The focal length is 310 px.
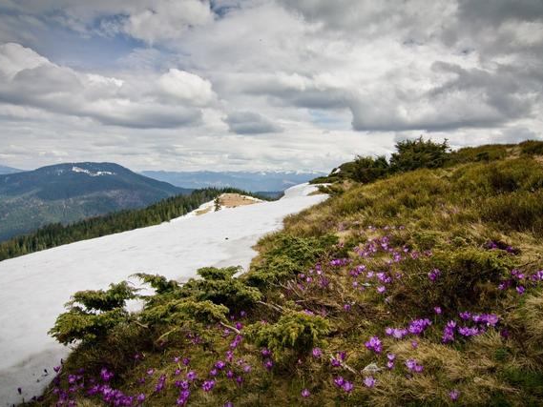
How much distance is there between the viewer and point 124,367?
3599 mm

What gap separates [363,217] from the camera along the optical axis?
807 centimetres

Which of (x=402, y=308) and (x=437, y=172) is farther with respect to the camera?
(x=437, y=172)

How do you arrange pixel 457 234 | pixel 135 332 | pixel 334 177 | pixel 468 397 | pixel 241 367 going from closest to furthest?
1. pixel 468 397
2. pixel 241 367
3. pixel 135 332
4. pixel 457 234
5. pixel 334 177

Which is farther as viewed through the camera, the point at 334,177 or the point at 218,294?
the point at 334,177

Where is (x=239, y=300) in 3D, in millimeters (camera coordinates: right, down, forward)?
(-485, 1453, 4555)

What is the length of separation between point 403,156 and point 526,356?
13.0m

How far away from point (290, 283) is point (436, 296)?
2031mm

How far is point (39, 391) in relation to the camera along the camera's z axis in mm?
3540

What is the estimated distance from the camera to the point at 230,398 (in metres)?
2.79

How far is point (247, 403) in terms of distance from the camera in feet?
8.61

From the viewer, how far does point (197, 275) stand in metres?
6.63

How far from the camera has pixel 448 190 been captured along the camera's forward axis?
8454 millimetres

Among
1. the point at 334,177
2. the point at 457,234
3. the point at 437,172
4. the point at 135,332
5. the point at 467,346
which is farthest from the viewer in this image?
the point at 334,177

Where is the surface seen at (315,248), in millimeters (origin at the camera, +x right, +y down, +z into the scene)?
(876, 901, 6142)

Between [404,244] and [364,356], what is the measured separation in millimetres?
3273

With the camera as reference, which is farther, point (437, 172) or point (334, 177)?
point (334, 177)

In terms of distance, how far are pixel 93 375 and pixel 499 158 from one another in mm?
14804

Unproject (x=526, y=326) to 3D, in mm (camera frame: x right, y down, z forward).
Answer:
(2142, 1037, 2607)

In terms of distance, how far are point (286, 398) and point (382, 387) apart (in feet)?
2.68

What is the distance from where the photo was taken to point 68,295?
238 inches

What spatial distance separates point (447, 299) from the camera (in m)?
3.31

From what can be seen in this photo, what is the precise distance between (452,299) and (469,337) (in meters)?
0.68
